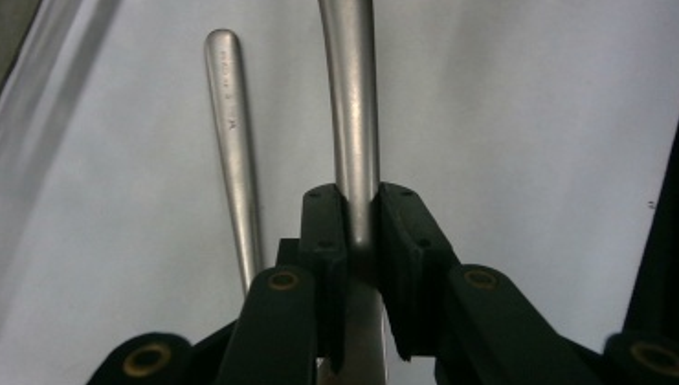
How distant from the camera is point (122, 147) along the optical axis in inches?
5.52

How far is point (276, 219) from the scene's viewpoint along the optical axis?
14.4 centimetres

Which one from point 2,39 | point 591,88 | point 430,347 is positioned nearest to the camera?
point 430,347

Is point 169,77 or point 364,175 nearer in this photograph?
point 364,175

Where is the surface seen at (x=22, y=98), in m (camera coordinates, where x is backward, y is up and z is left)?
(-0.138, 0.034, 0.114)

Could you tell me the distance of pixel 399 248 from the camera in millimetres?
78

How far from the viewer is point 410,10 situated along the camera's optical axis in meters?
0.154

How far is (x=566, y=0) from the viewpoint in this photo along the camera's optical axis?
0.528 ft

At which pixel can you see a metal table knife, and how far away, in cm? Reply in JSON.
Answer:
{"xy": [353, 107], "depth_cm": 8.9}

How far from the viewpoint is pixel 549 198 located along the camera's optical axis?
154mm

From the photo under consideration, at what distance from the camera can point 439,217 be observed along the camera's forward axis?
0.150 meters

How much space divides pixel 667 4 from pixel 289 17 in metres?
0.153

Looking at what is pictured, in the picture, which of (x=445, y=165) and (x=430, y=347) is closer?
(x=430, y=347)

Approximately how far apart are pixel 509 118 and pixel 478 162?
0.071ft

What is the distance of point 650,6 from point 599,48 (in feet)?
0.095

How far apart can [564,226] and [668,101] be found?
0.220 ft

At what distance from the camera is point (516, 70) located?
15.7 cm

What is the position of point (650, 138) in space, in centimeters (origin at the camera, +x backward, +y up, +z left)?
(-16.0, 2.1, -12.2)
